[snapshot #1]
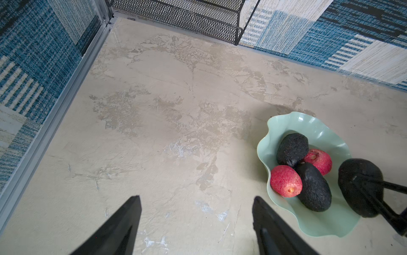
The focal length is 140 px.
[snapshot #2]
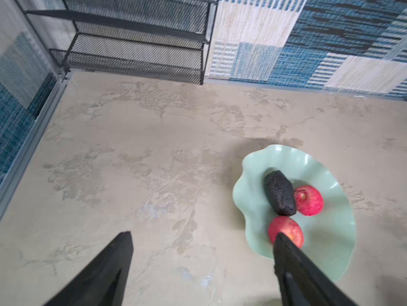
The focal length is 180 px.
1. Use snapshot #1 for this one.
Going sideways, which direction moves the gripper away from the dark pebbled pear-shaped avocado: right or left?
left
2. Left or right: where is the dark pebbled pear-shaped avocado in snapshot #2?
right
